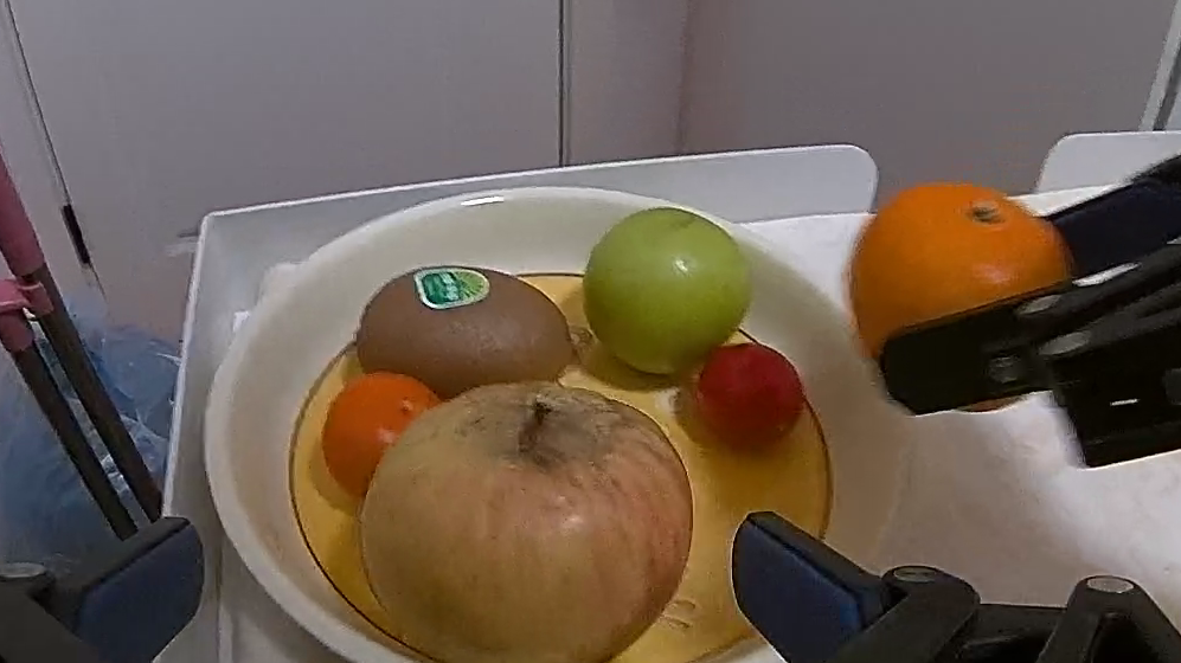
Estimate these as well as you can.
**Question:** Measure the width of the green apple from the image. A rough figure will do.
**Answer:** About 52 mm.

**Question:** Which object has the greater depth, the orange at (x=364, y=422) or the white bowl?
**Answer:** The white bowl.

**Question:** depth of the green apple
A rough figure will do.
**Answer:** About 255 mm.

